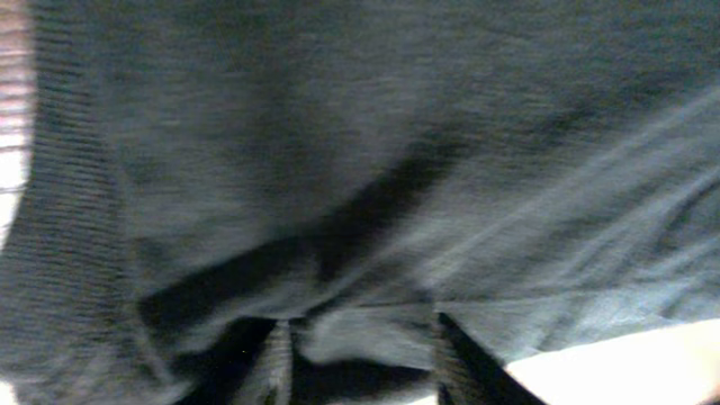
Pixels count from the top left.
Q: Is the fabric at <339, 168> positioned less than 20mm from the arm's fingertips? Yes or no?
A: No
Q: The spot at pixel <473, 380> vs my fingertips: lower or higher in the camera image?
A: Lower
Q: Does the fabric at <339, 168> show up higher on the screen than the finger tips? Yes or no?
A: Yes
